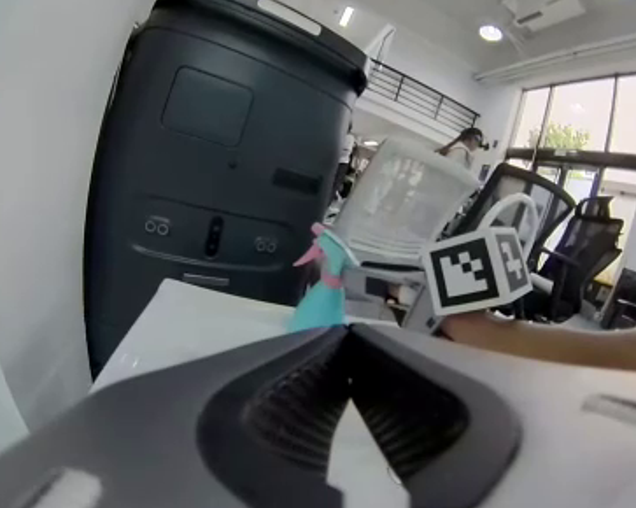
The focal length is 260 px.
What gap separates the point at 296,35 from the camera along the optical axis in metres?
0.395

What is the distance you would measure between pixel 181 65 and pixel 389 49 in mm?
6576

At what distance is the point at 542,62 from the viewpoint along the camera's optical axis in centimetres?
342.2

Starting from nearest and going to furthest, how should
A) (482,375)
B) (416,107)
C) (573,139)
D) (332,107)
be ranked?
(482,375), (332,107), (573,139), (416,107)

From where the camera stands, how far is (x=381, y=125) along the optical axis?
18.876ft

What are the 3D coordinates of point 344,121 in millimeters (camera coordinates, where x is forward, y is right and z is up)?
(591, 62, 326)

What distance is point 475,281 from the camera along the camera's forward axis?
0.645 feet

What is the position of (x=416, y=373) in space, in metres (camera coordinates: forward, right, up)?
(0.076, 0.029, -0.037)

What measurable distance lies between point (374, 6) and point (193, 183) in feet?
21.200

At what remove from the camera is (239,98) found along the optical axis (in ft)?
1.461

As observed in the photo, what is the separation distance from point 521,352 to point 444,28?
723.4 cm

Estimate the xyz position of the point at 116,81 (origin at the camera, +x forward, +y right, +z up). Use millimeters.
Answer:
(390, -418, 319)

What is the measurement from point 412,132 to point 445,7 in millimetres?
3140

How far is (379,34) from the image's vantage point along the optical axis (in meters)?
4.636

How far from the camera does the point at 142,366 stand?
0.888ft

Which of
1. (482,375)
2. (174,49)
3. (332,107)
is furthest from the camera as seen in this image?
(332,107)

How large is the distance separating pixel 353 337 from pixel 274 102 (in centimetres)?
51.0

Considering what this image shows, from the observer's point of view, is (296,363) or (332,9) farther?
(332,9)

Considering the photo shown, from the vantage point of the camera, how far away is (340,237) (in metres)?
0.826

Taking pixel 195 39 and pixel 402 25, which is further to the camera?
pixel 402 25

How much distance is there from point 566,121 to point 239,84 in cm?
673.9

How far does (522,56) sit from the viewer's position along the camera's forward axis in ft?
12.242

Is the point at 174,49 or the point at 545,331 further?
the point at 174,49
